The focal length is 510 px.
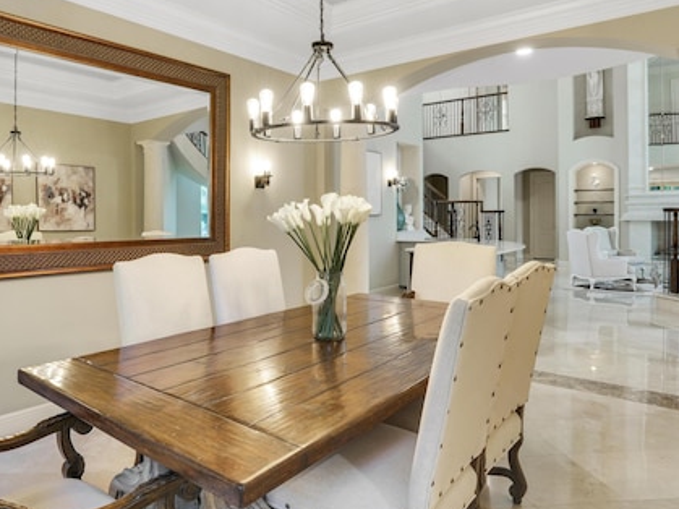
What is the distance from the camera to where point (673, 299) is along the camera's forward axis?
685 centimetres

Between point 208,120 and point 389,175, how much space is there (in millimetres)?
4779

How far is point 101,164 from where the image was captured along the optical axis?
122 inches

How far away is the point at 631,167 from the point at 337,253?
11.3m

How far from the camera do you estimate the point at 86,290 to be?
3.05 m

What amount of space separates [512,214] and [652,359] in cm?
873

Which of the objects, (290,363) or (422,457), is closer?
(422,457)

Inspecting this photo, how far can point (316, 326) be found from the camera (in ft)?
7.22

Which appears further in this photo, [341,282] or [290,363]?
[341,282]

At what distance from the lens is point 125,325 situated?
2180 millimetres

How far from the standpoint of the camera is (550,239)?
14060 millimetres

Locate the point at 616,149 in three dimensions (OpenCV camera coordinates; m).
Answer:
(5.87, -2.30, 11.73)

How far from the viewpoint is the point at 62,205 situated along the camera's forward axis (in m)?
2.91

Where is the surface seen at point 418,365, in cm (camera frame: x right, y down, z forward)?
(27, 39, 192)

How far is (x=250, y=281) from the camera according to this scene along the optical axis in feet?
9.25

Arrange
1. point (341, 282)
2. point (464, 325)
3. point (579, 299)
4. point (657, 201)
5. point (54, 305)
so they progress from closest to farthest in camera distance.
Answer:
1. point (464, 325)
2. point (341, 282)
3. point (54, 305)
4. point (579, 299)
5. point (657, 201)

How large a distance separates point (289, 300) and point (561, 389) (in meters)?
2.22

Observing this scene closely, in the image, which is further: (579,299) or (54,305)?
(579,299)

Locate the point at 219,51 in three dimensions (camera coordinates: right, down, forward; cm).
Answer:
(-96, -163, 384)

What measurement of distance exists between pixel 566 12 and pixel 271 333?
3047 millimetres

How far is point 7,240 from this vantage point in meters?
2.63

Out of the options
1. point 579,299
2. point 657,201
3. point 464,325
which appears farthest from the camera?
point 657,201

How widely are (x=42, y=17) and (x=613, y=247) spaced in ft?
35.0
